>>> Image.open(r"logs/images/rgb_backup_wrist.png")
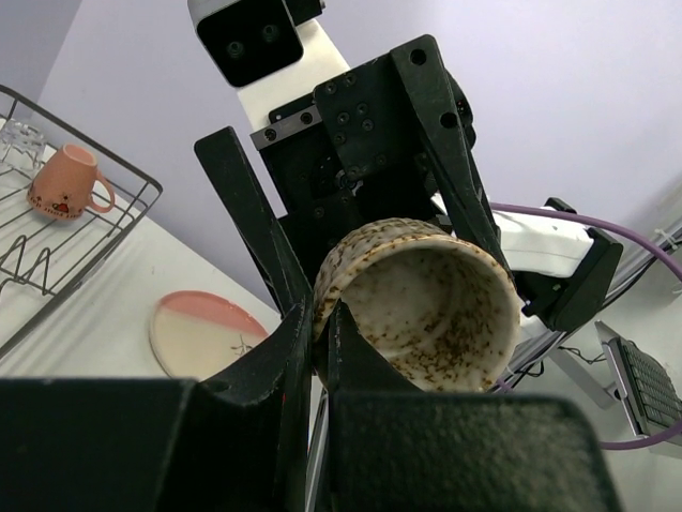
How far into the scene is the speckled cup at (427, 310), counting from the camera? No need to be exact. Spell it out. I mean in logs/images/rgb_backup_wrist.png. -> Eighteen centimetres
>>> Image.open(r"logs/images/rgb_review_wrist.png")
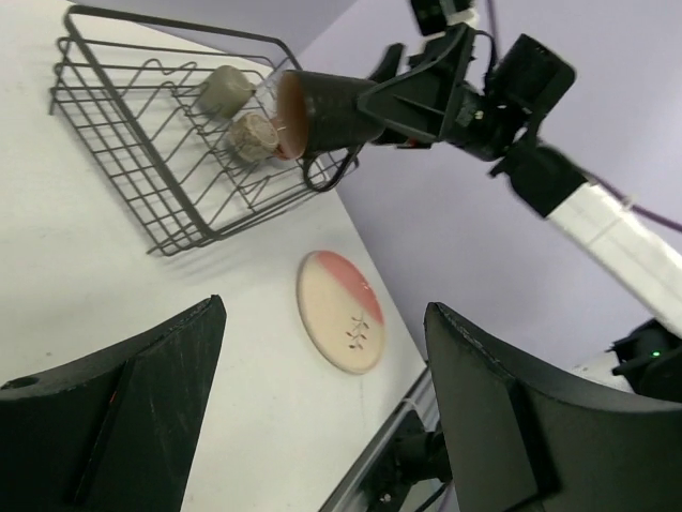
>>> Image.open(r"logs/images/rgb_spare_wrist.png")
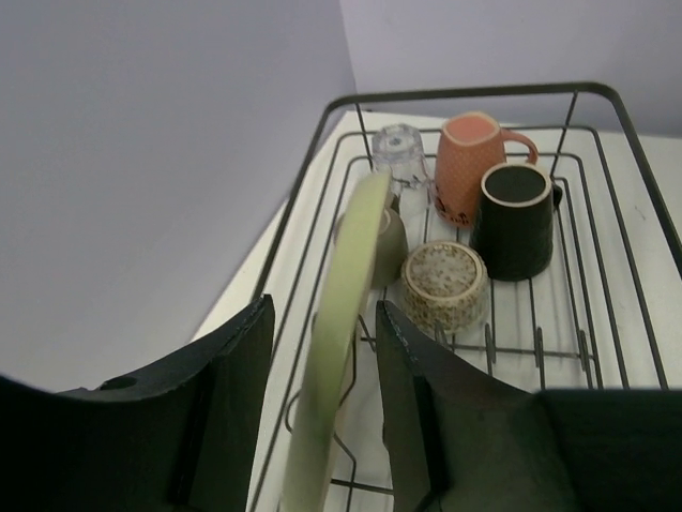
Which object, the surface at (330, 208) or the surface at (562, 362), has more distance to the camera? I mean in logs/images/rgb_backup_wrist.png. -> The surface at (562, 362)
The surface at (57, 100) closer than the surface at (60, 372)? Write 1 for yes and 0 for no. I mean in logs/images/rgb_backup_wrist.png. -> 0
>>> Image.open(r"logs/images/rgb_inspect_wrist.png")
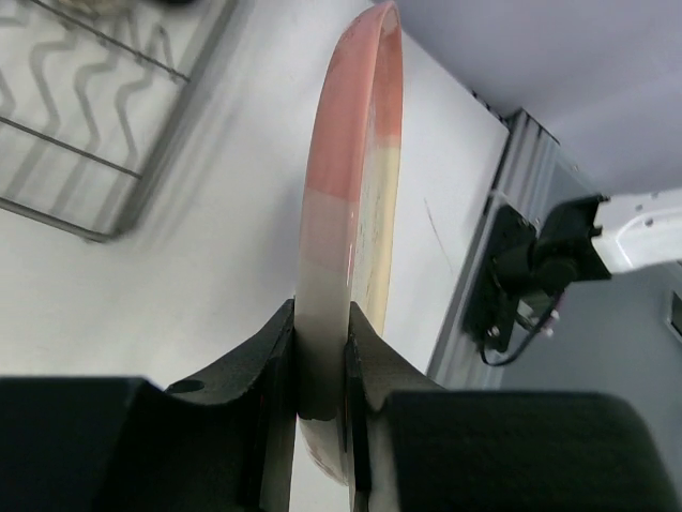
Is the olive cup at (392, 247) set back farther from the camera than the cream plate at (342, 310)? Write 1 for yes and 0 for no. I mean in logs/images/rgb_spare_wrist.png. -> 1
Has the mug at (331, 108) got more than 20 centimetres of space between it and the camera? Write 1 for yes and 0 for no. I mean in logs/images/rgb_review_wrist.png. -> 1
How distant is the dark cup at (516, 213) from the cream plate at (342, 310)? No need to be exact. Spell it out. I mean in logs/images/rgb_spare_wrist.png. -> Twenty-one centimetres
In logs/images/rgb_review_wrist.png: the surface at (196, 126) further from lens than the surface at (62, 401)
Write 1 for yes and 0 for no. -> 1
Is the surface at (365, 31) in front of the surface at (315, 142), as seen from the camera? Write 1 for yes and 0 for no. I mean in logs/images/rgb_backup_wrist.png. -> 0
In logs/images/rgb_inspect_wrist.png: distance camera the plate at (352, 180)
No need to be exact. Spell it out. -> Eleven centimetres
